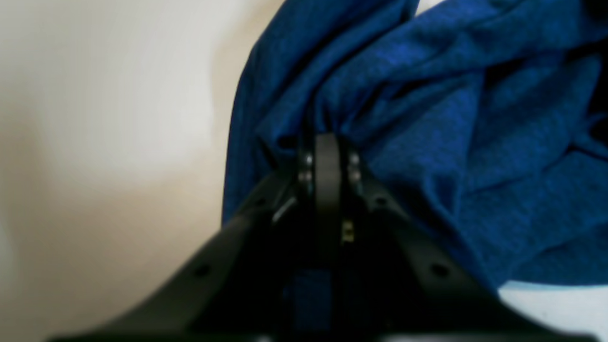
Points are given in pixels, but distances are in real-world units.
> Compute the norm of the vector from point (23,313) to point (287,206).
~13 centimeters
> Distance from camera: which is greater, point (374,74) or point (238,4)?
point (238,4)
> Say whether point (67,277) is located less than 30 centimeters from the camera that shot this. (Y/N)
Y
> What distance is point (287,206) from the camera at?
~9 centimeters
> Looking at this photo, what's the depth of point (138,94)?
~15 centimeters
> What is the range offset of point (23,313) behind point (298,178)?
~4 centimeters
